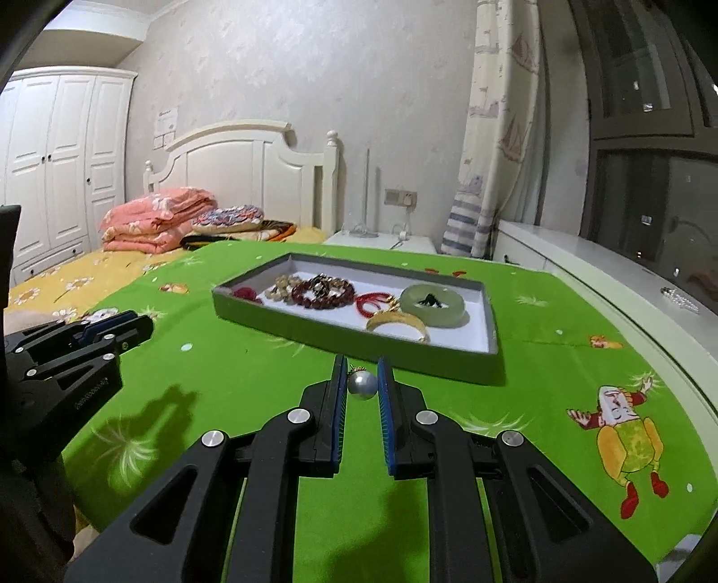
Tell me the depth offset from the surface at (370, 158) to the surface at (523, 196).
-50.3 cm

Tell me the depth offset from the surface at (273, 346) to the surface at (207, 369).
-4.1 cm

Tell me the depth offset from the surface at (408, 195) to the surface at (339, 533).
-131.7 cm

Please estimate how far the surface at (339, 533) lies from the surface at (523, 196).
110.0 cm

